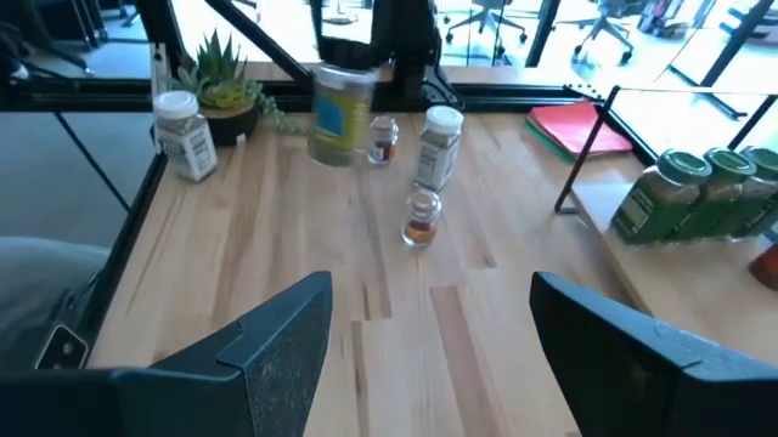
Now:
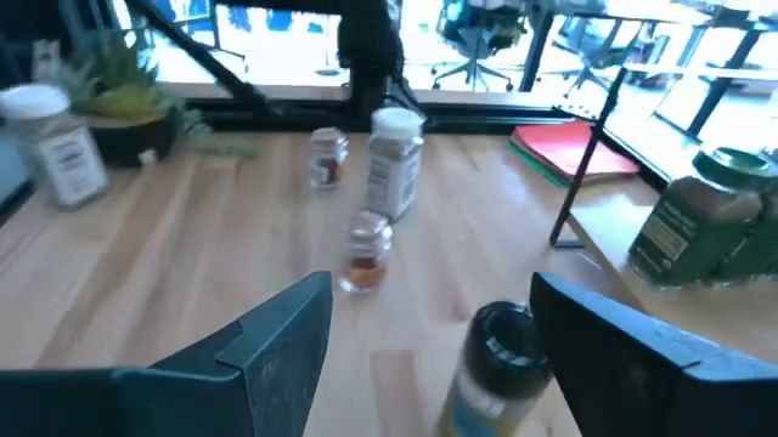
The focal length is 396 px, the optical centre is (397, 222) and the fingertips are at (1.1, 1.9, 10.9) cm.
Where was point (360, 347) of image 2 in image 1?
[421, 285]
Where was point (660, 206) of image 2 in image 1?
[634, 190]
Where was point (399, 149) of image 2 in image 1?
[445, 140]
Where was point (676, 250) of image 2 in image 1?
[641, 221]
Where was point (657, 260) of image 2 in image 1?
[628, 227]
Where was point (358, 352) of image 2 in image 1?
[420, 288]
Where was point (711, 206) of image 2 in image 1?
[665, 193]
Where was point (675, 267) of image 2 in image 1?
[640, 233]
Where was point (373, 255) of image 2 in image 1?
[428, 221]
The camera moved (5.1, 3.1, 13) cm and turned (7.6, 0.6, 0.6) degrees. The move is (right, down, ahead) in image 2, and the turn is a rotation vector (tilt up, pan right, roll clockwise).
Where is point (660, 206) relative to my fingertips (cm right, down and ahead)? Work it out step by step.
Same point in image 1: (634, 190)
Lens distortion: small
Corrected for the turn = (634, 190) rotated by (-7.6, -0.6, -0.6) degrees = (628, 240)
Parallax in y = 240 − 206 = 34 px
Pixels from centre = 240 − 222 = 18 px
Depth = (focal length × move down − pixels from centre × move ahead) ÷ parallax = (396 × 3.1 − 18 × 13) ÷ 34 = (1227.6 − 234) ÷ 34 = 993.6 ÷ 34 = 29.2 cm
Right of the camera ≈ 19.6 cm
Down from the camera ≈ -1.2 cm
From the fingertips = (right, down, depth) − fingertips = (19.6, -1.2, 29.2) − (1.1, 1.9, 10.9) = (18.5, -3.1, 18.3) cm
Would the fingertips close on that exact spot? no
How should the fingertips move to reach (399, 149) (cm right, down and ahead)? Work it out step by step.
Same point in image 1: (445, 140)
Lens distortion: small
Corrected for the turn = (445, 140) rotated by (-7.6, -0.6, -0.6) degrees = (439, 193)
Parallax in y = 193 − 149 = 44 px
Pixels from centre = 193 − 222 = -29 px
Depth = (focal length × move down − pixels from centre × move ahead) ÷ parallax = (396 × 3.1 − (-29) × 13) ÷ 44 = (1227.6 − (-377)) ÷ 44 = 1604.6 ÷ 44 = 36.5 cm
Right of the camera = (x − centre x) × depth ÷ focal length = (399 − 397) × 36.5 ÷ 396 = 0.2 cm
Down from the camera = (y − centre y) × depth ÷ focal length = (149 − 222) × 36.5 ÷ 396 = -6.7 cm
From the fingertips = (right, down, depth) − fingertips = (0.2, -6.7, 36.5) − (1.1, 1.9, 10.9) = (-0.9, -8.6, 25.6) cm
Would the fingertips close on that exact spot? no
